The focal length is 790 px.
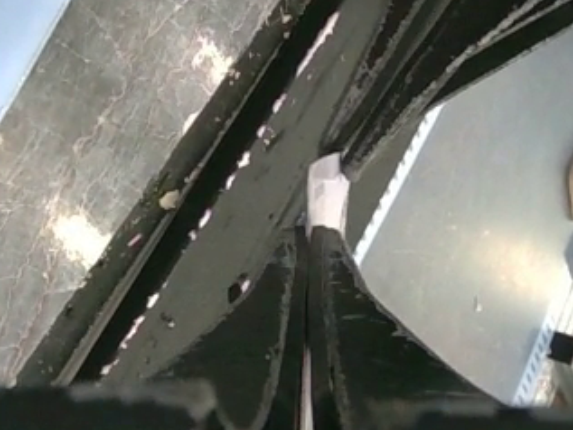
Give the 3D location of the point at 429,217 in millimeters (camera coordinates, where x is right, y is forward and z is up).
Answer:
(94, 512, -1)

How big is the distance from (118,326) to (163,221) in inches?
1.80

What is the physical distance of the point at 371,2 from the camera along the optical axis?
411mm

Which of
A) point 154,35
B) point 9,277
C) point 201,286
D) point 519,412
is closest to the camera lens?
point 519,412

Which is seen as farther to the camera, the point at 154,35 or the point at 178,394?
the point at 154,35

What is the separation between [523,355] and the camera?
0.726 metres

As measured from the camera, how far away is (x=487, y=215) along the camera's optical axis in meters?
0.587

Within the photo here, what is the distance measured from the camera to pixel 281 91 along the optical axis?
0.368m

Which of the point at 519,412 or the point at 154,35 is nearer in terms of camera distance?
the point at 519,412

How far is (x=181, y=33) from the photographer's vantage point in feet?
1.020

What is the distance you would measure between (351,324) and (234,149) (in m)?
0.264

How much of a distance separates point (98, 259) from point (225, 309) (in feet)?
0.271

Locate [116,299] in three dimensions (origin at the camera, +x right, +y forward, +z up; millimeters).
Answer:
(-68, 322, -33)

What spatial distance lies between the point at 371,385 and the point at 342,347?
1.2 centimetres

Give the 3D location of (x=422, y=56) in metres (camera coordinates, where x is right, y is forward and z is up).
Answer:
(0.030, 0.167, 0.034)

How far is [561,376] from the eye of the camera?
80.1cm

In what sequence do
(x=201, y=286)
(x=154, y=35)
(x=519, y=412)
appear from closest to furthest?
(x=519, y=412), (x=154, y=35), (x=201, y=286)

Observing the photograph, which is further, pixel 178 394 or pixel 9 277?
pixel 9 277

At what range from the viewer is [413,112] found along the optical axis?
0.179 m

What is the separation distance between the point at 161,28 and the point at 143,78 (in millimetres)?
21

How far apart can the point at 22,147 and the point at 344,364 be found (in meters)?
0.211

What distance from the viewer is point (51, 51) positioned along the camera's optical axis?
0.266m

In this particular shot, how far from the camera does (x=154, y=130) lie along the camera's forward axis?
31.1 cm
